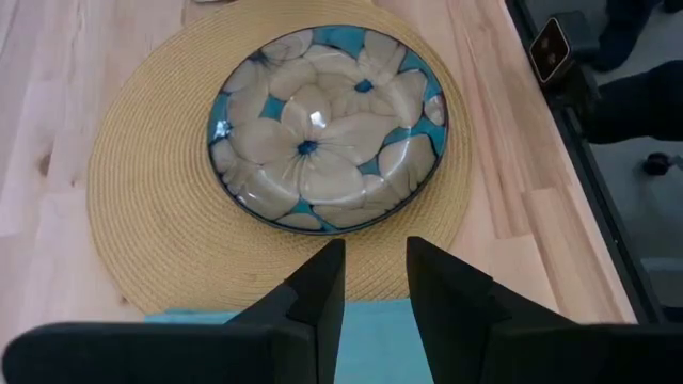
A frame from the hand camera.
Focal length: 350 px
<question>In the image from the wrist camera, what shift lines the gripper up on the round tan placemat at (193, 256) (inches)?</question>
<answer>5.6 inches left, then 3.8 inches down</answer>
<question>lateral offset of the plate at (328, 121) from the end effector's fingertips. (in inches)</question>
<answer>1.0 inches left</answer>
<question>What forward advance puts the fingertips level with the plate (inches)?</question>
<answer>9.1 inches</answer>
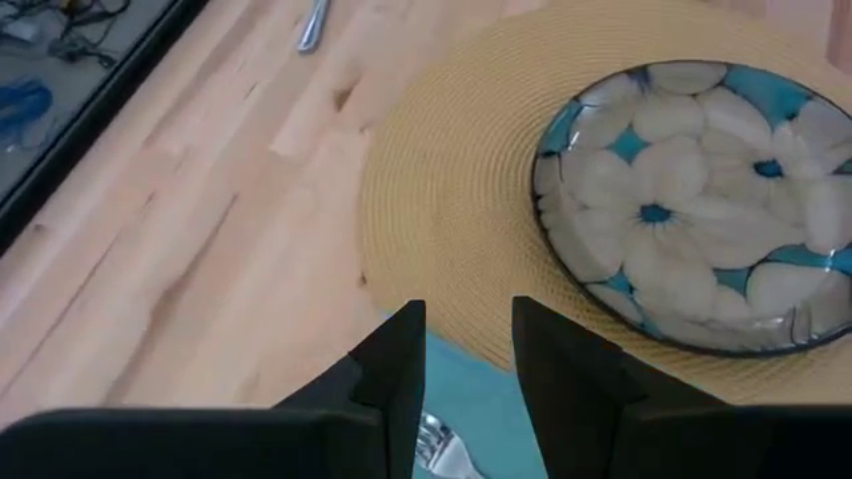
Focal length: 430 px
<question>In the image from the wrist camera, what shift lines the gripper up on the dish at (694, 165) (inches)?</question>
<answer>6.8 inches right, then 0.2 inches up</answer>
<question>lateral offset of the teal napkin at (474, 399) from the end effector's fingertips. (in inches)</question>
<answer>0.6 inches right</answer>
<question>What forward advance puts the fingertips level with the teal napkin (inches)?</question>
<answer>4.3 inches</answer>
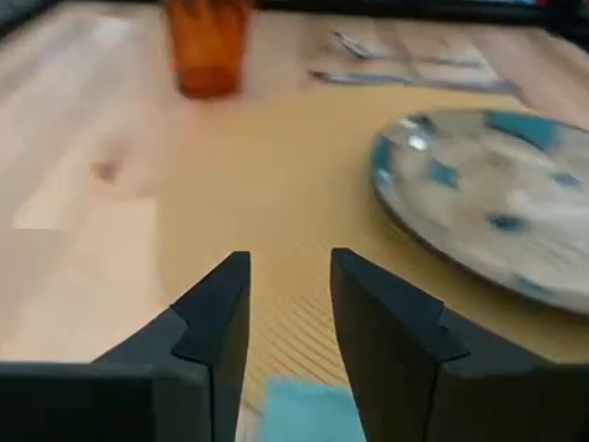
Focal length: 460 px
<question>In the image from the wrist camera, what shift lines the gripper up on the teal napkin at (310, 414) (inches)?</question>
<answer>0.6 inches right, then 3.6 inches down</answer>
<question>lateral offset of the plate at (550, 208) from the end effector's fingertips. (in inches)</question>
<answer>7.2 inches right</answer>
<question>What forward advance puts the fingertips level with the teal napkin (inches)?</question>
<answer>1.8 inches</answer>
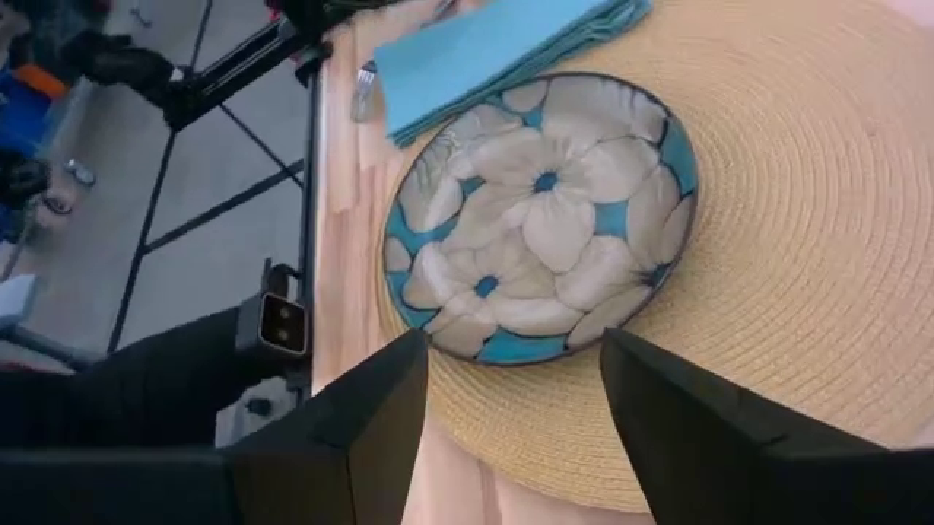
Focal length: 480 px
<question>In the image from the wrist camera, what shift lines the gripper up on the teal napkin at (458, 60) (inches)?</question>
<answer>0.8 inches left, then 3.1 inches up</answer>
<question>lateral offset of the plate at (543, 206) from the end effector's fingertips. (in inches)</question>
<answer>1.5 inches right</answer>
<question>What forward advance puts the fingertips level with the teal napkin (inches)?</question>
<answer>14.2 inches</answer>
